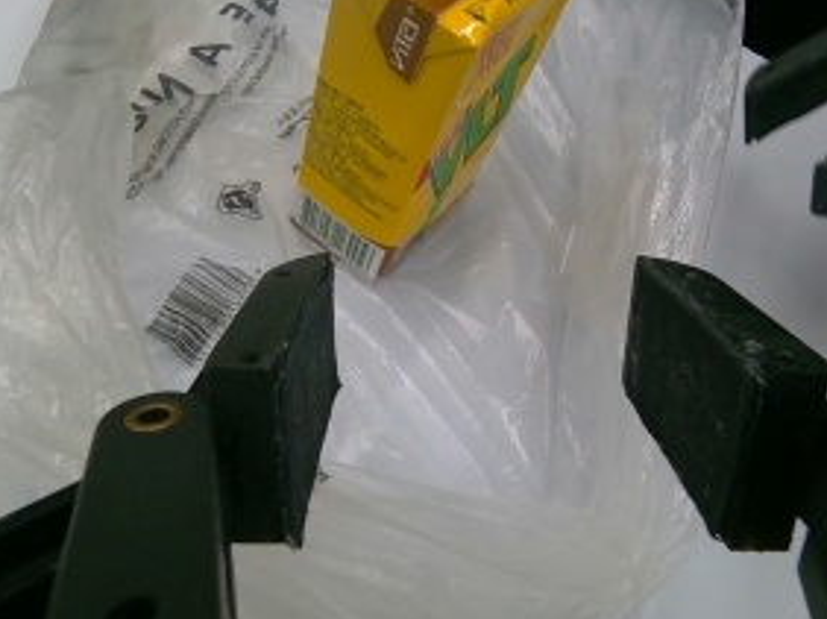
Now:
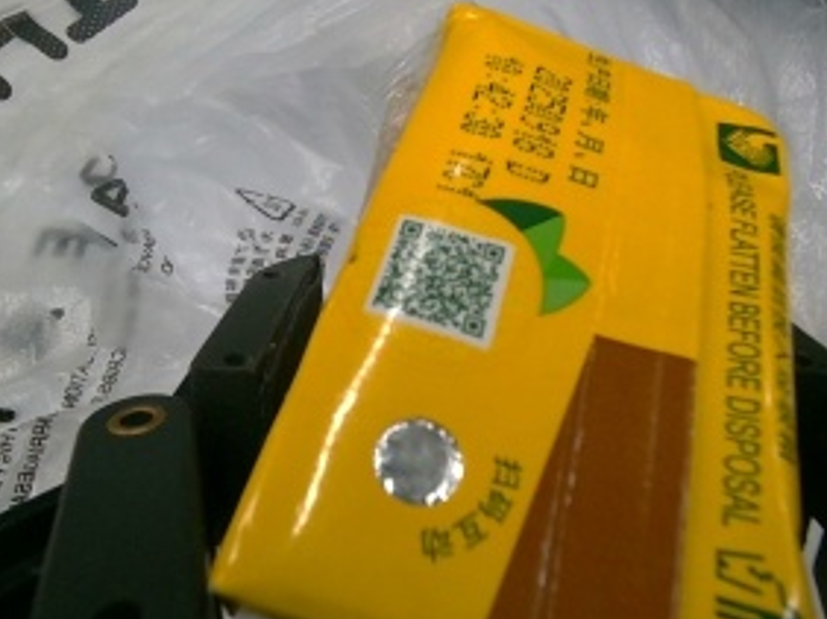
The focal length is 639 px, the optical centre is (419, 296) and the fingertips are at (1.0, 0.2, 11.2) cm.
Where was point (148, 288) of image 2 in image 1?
[281, 50]
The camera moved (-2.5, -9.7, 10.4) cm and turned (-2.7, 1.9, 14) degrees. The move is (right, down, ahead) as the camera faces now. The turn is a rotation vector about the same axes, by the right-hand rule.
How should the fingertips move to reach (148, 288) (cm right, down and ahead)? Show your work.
In image 1: (281, 50)
Lens distortion: small
Corrected for the turn = (281, 50) rotated by (2.7, -1.9, -14) degrees = (195, 57)
Shift in y = 57 - 288 = -231 px
Pixels from centre = 57 - 296 = -239 px
Depth = (focal length * move down - pixels from centre * move ahead) / shift = (639 * (-9.7) - (-239) * 10.4) / (-231) = (-6198.3 - (-2485.6)) / (-231) = -3712.7 / (-231) = 16.1 cm
Right of the camera = (x - centre x) * depth / focal length = (148 - 419) * 16.1 / 639 = -6.8 cm
Down from the camera = (y - centre y) * depth / focal length = (288 - 296) * 16.1 / 639 = -0.2 cm
Offset = (right, down, depth) - fingertips = (-6.8, -0.2, 16.1) - (1.0, 0.2, 11.2) = (-7.8, -0.4, 4.9) cm
Is that point where the fingertips would close? no
